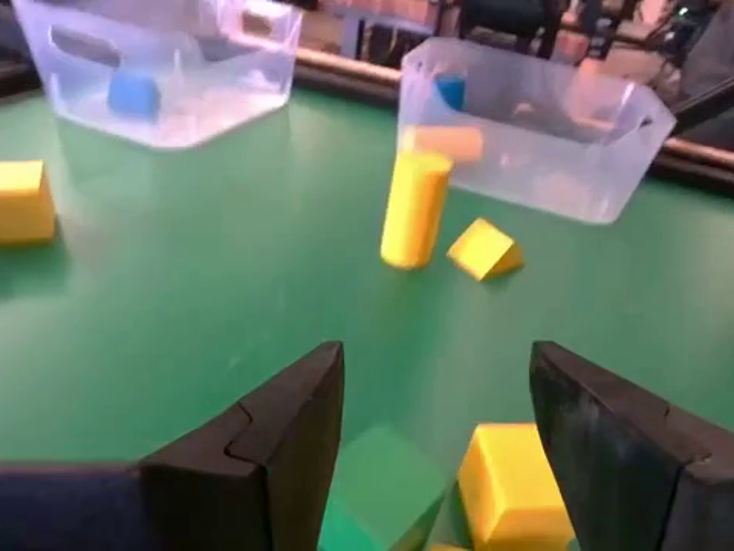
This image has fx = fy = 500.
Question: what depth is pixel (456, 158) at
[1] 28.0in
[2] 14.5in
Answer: [2]

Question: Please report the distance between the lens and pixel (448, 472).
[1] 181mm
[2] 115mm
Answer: [1]

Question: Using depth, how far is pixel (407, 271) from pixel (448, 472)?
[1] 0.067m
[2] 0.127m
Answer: [2]

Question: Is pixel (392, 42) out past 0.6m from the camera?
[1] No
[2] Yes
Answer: [2]

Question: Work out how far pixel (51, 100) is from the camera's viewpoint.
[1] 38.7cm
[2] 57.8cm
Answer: [1]

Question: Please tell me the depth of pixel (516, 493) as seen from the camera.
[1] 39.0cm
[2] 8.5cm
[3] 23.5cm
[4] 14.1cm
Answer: [4]

